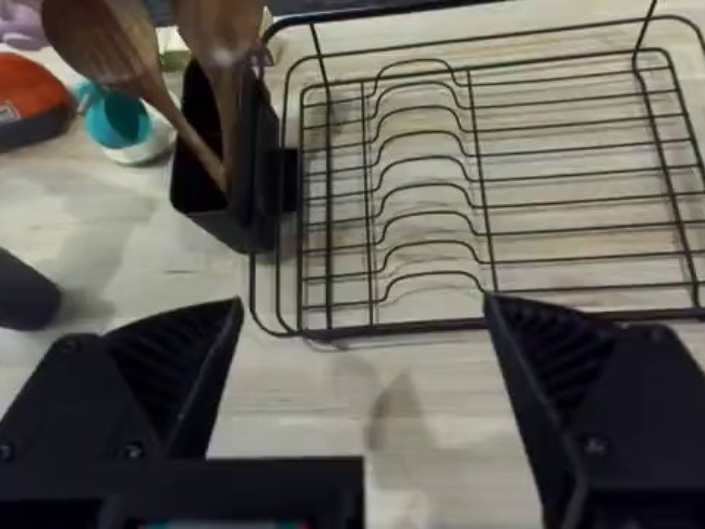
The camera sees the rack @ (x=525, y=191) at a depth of fifty centimetres.
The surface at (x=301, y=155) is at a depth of fifty-three centimetres.
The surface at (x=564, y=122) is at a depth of fifty-two centimetres.
